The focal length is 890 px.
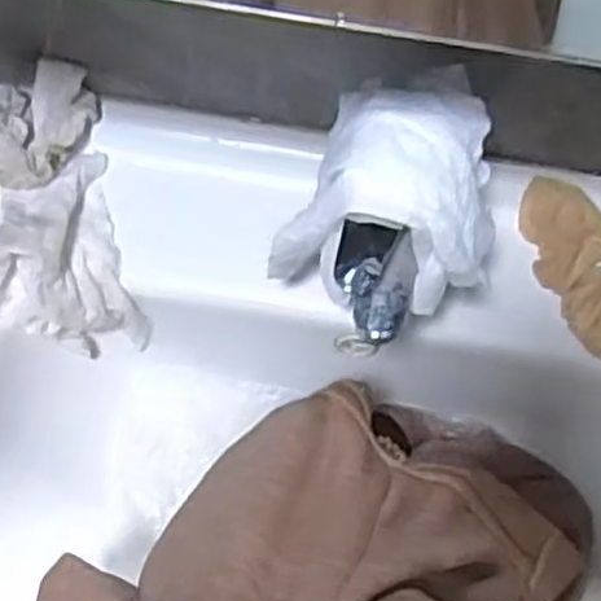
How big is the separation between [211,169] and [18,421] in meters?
0.231

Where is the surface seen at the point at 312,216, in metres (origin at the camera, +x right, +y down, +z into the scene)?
(0.006, -0.044, 0.491)

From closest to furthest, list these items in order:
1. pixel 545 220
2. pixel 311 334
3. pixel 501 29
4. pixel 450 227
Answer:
1. pixel 450 227
2. pixel 501 29
3. pixel 545 220
4. pixel 311 334

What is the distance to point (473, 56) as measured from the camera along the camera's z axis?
1.782 feet

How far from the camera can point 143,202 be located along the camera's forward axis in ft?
2.183

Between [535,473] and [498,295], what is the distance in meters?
0.135

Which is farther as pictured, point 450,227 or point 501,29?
point 501,29

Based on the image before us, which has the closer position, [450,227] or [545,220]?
[450,227]

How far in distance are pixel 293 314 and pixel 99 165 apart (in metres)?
0.183

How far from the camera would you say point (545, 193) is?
621 mm

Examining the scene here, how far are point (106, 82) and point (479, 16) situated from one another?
25.1 cm

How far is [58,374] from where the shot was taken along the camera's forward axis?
0.635 metres

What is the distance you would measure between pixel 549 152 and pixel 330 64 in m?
0.156

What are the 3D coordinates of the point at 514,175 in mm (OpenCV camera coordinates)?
(144, -82, 628)

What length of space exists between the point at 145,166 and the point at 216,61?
10.6cm

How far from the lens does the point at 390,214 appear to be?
45.5 centimetres

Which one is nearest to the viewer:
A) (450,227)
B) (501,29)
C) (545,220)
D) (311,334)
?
(450,227)

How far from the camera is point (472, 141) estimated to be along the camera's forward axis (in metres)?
0.469

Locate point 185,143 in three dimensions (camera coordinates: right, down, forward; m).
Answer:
(-0.084, -0.111, 0.658)

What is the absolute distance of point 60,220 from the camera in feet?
1.961

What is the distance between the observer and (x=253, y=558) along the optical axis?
1.215ft

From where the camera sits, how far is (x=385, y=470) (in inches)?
18.63
